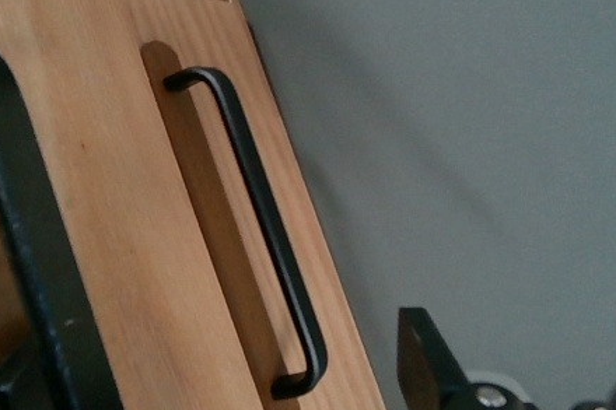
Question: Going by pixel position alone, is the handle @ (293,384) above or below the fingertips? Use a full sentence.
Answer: The handle @ (293,384) appears below the fingertips in the shot.

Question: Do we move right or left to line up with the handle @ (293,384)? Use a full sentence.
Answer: The handle @ (293,384) lies to the gripper's right.

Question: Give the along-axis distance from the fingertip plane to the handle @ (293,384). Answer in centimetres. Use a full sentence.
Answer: Measured along the approach axis, the fingertips are short of the handle @ (293,384) by 8.2 centimetres.

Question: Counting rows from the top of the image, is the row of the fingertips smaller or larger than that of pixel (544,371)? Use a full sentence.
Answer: The row number is smaller for the fingertips.

